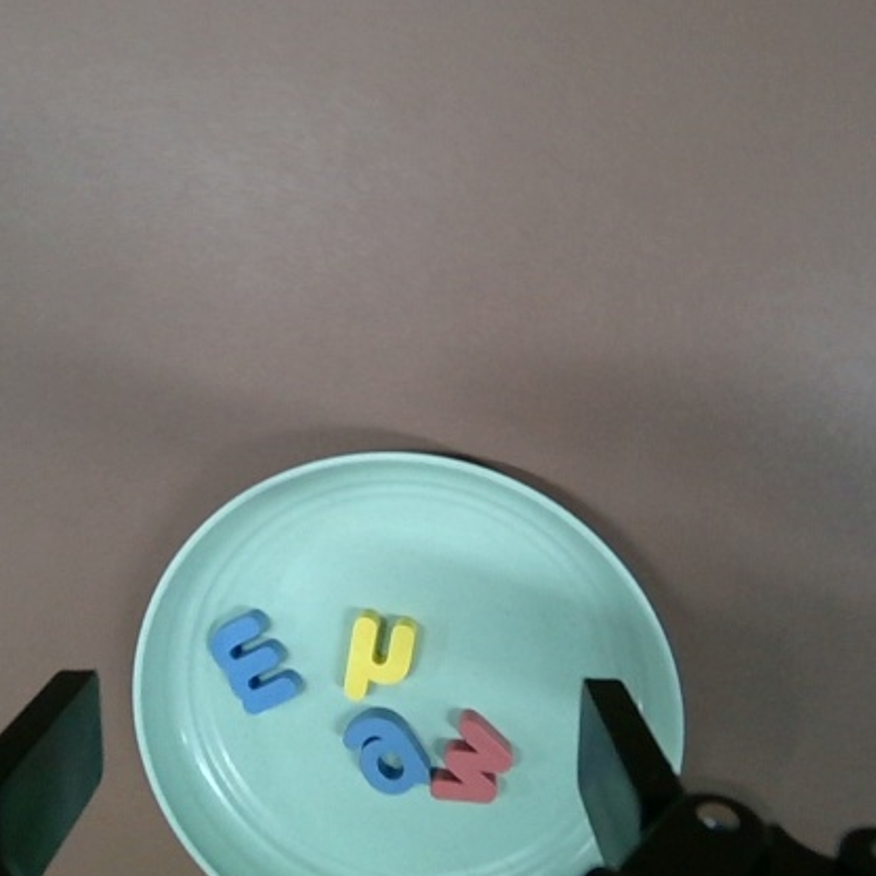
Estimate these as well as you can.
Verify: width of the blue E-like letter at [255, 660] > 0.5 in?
yes

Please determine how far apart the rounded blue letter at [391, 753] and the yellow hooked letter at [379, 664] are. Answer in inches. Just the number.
1.5

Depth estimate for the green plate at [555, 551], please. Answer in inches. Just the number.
11.6

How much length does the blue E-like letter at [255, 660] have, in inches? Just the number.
1.5

